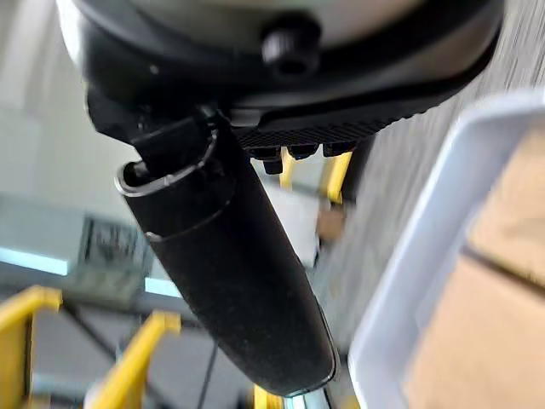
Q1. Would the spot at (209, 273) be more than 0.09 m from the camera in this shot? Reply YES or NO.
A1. NO

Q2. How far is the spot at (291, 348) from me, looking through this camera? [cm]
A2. 7.6

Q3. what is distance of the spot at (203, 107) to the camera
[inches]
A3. 2.3

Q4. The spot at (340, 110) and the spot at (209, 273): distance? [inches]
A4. 2.0

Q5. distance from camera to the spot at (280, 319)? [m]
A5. 0.072

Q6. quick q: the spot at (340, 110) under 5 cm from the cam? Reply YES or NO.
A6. NO

